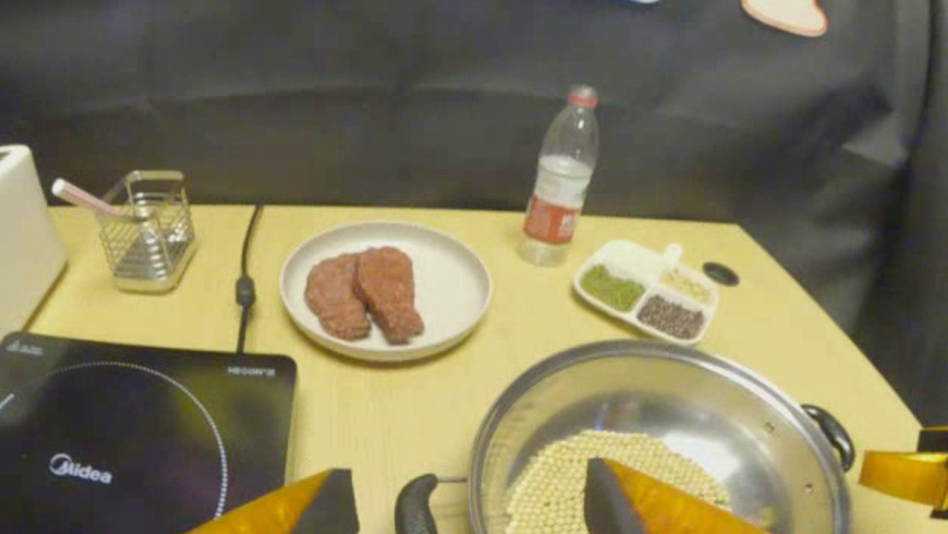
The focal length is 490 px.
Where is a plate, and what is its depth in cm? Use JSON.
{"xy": [450, 272], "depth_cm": 52.2}
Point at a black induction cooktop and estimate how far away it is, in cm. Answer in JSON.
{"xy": [118, 440], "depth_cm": 24.7}
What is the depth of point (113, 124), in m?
0.500
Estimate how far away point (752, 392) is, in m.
0.316
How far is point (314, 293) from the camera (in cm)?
45.4
